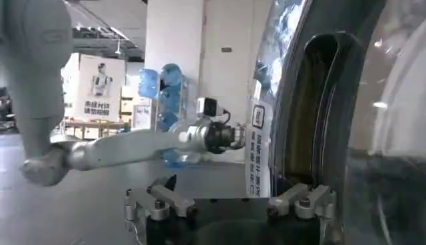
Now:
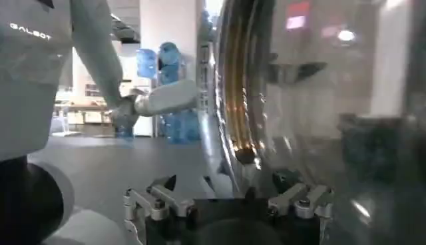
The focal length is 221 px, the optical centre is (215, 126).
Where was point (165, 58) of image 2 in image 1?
[167, 79]
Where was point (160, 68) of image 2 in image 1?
[161, 89]
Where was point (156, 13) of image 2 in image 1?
[161, 36]
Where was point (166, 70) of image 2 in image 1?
[167, 91]
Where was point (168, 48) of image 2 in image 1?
[171, 70]
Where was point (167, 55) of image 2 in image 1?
[169, 76]
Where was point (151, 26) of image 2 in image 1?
[156, 47]
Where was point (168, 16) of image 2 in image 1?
[173, 39]
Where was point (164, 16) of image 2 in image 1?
[169, 39]
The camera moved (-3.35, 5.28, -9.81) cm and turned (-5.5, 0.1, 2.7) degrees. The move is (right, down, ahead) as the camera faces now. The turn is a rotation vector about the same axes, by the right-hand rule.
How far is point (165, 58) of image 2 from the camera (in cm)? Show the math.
Match in image 1: (167, 79)
Lens distortion: small
Without the rotation = (167, 79) rotated by (5.5, -0.1, -2.7) degrees = (163, 59)
Disparity in x = 163 - 165 = -2 px, too small to triangulate
Estimated depth: about 613.0 cm
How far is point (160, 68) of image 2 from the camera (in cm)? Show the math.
Match in image 1: (161, 89)
Lens distortion: small
Without the rotation = (161, 89) rotated by (5.5, -0.1, -2.7) degrees = (157, 69)
Disparity in x = 157 - 160 = -3 px, too small to triangulate
Estimated depth: about 613.0 cm
